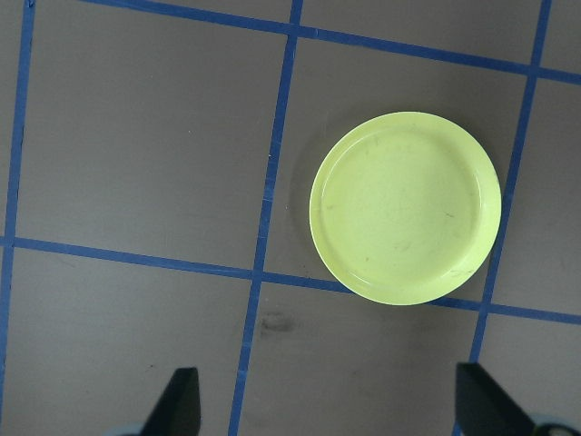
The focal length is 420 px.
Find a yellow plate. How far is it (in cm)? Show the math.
Position in the image: (404, 209)
Edges: (405, 113), (405, 304)
Apparent size = 304 − 113 = 191 px
Physical size ≈ 18.6 cm
Distance = focal length × physical size / apparent size = 420 × 18.6 / 191 = 40.9 cm
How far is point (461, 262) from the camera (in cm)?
42.0
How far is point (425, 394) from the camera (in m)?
0.447
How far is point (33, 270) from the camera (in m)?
0.415
